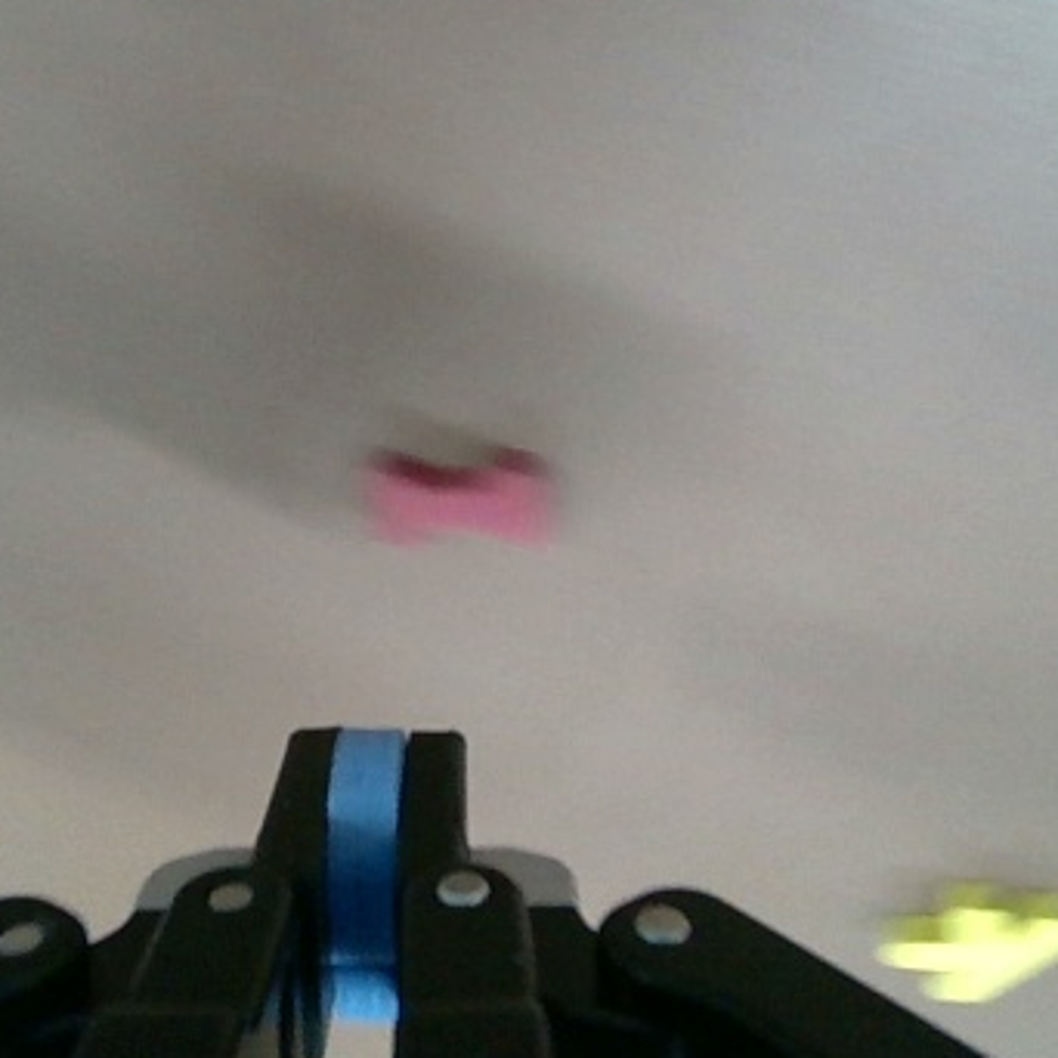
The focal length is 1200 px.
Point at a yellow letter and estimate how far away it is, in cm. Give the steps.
Pixel: (985, 945)
Endpoints: (914, 973), (1056, 891)
Span in pixels = sqrt((1056 - 914)^2 + (973 - 891)^2) = 164 px
Actual span ≈ 3.5 cm
Distance = focal length * actual span / span in pixels = 1200 * 3.5 / 164 = 25.6 cm
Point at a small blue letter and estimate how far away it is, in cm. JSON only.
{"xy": [357, 836], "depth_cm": 13.0}
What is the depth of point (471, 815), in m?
0.26
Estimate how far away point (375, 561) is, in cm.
23.6
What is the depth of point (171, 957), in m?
0.11
